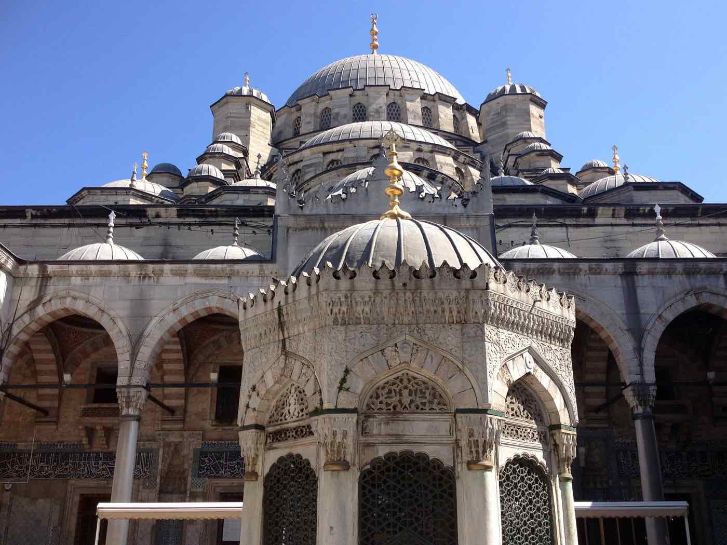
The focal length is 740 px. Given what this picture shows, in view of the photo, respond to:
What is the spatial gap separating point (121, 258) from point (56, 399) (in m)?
3.27

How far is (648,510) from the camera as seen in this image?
29.0 feet

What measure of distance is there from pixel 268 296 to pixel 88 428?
11.1 metres

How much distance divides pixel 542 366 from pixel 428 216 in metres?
8.90

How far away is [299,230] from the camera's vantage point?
1326 cm

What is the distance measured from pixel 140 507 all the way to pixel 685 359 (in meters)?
10.8

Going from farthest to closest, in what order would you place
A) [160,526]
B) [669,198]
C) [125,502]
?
[669,198] > [160,526] > [125,502]

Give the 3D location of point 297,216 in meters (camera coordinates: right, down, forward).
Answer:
(-1.19, -1.02, 13.30)

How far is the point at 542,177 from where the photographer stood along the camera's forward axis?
2114 cm

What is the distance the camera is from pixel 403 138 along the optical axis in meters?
18.9

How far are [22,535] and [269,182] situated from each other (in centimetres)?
1055

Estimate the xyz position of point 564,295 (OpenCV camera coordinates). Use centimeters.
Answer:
(134, 15, 491)

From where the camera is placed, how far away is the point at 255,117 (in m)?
25.3

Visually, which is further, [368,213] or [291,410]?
[368,213]

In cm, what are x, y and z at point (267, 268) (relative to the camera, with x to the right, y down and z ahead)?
(-166, -7, 1268)

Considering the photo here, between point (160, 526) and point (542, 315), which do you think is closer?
point (542, 315)

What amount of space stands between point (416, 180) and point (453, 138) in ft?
29.1

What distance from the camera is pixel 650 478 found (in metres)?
11.4

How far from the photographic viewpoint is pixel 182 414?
1440 cm

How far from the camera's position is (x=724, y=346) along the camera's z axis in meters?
14.1

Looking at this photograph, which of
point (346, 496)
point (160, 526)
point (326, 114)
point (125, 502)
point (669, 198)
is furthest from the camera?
point (326, 114)

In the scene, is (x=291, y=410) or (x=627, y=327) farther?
(x=627, y=327)

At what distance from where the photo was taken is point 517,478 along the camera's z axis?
4.25 m
